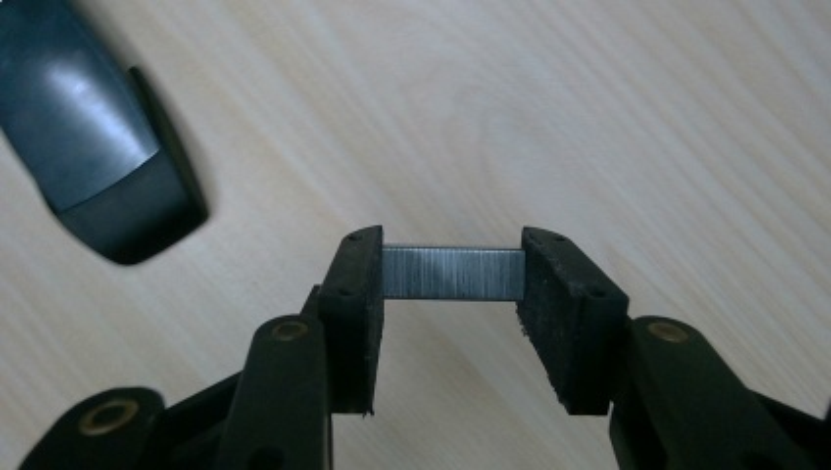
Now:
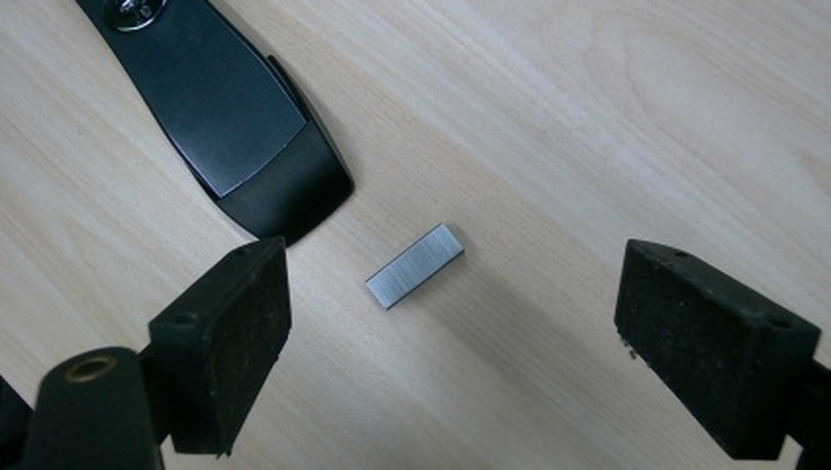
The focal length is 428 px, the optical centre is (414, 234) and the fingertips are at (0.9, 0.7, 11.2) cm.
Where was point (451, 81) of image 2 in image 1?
[316, 124]
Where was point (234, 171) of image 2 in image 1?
[78, 187]
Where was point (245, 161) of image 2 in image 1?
[91, 179]
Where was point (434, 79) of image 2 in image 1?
[300, 120]
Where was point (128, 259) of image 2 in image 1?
out of view
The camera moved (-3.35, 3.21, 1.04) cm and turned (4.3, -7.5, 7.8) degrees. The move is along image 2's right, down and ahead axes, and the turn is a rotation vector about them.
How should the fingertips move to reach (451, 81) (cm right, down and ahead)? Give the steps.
In image 1: (316, 124)
Lens distortion: small
Without the rotation = (316, 124) rotated by (-4.3, 7.5, -7.8) degrees = (363, 170)
Disparity in y = 170 - 81 = 89 px
Pixels from centre = 170 - 234 = -64 px
Depth = (focal length * move down - pixels from centre * move ahead) / disparity = (428 * 3.21 - (-64) * 1.04) / 89 = (1373.88 - (-66.56)) / 89 = 1440.44 / 89 = 16.2 cm
Right of the camera = (x - centre x) * depth / focal length = (451 - 414) * 16.2 / 428 = 1.4 cm
Down from the camera = (y - centre y) * depth / focal length = (81 - 234) * 16.2 / 428 = -5.8 cm
Offset = (right, down, depth) - fingertips = (1.4, -5.8, 16.2) - (0.9, 0.7, 11.2) = (0.5, -6.5, 5.0) cm
Between the fingers? no
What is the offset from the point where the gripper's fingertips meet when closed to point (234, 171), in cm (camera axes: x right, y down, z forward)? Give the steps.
In image 1: (78, 187)
Lens distortion: small
Without the rotation = (78, 187) rotated by (-4.3, 7.5, -7.8) degrees = (160, 260)
Disparity in y = 260 - 171 = 89 px
Pixels from centre = 260 - 234 = 26 px
Depth = (focal length * move down - pixels from centre * move ahead) / disparity = (428 * 3.21 - 26 * 1.04) / 89 = (1373.88 - 27.04) / 89 = 1346.84 / 89 = 15.1 cm
Right of the camera = (x - centre x) * depth / focal length = (234 - 414) * 15.1 / 428 = -6.4 cm
Down from the camera = (y - centre y) * depth / focal length = (171 - 234) * 15.1 / 428 = -2.2 cm
Offset = (right, down, depth) - fingertips = (-6.4, -2.2, 15.1) - (0.9, 0.7, 11.2) = (-7.3, -2.9, 3.9) cm
Between the fingers? no
